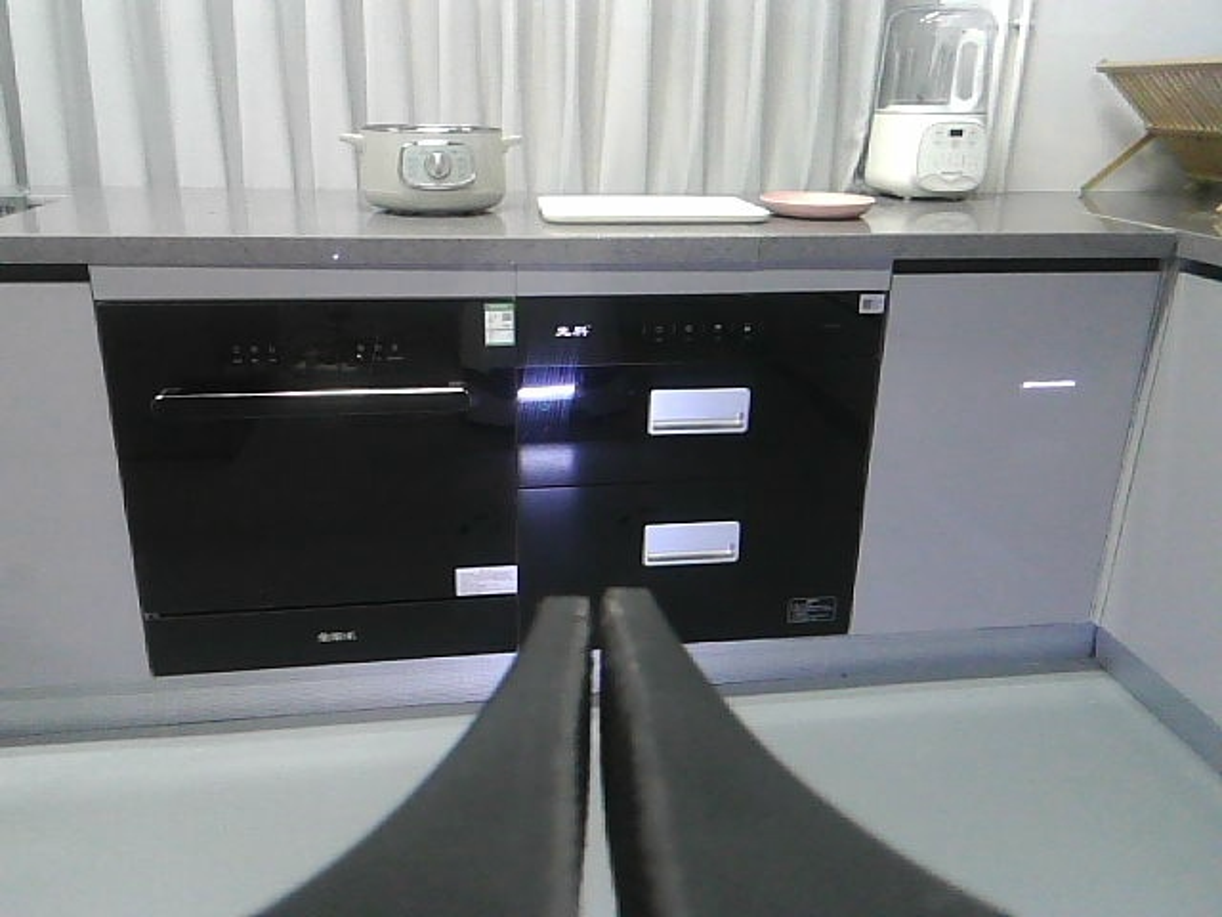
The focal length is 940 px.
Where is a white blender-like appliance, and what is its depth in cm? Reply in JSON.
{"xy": [930, 107], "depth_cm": 185.2}
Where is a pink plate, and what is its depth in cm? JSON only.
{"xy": [816, 201], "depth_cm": 166.9}
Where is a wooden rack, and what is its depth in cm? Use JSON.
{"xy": [1167, 96], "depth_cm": 191.3}
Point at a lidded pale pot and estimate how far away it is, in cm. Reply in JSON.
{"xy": [434, 169], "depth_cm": 150.1}
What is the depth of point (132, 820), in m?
1.395
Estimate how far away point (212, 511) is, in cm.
145.5
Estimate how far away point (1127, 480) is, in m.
1.649
